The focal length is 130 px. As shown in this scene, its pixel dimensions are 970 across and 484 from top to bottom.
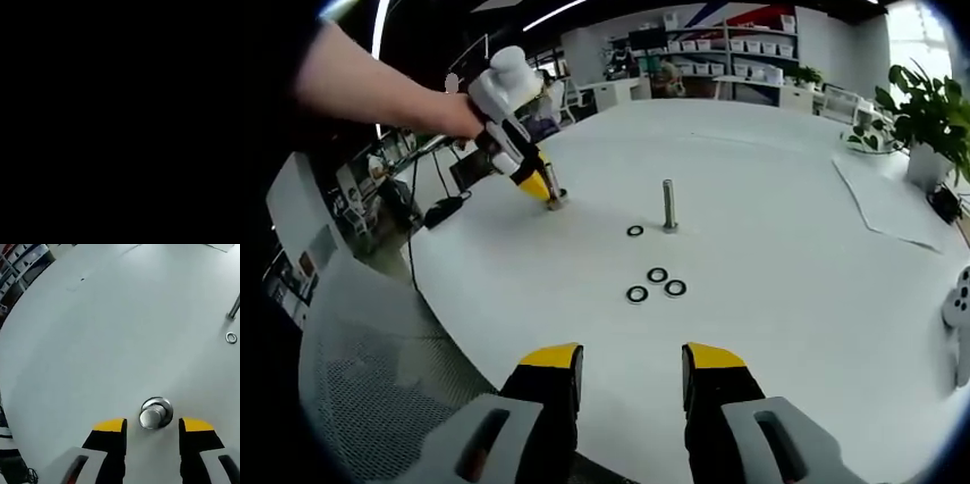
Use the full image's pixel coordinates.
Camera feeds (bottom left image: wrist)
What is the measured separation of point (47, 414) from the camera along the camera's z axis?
216 mm

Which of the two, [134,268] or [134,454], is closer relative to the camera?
[134,454]

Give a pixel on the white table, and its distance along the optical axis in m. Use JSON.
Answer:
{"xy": [99, 334], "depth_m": 0.219}

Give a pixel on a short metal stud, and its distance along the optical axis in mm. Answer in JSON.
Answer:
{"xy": [155, 413], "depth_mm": 90}

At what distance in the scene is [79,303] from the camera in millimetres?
271

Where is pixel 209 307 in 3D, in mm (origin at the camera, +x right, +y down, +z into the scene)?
(140, -93, 163)

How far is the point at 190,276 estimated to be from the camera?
0.639 ft

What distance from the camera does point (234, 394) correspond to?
0.118 metres

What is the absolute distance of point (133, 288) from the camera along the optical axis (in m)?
0.229

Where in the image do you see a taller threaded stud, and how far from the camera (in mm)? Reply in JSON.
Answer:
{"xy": [237, 303], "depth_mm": 113}

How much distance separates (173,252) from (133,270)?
13.3 cm

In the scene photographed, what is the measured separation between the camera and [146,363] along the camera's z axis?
17.5 centimetres

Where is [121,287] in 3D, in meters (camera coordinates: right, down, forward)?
(-0.005, -0.156, 0.242)

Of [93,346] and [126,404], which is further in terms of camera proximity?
[93,346]

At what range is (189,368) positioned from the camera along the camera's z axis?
0.152m

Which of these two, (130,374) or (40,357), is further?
(40,357)

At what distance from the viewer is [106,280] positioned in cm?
27.0

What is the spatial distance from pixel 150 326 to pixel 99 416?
15.0cm

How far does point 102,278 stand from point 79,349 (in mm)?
192

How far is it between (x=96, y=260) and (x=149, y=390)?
0.435 m
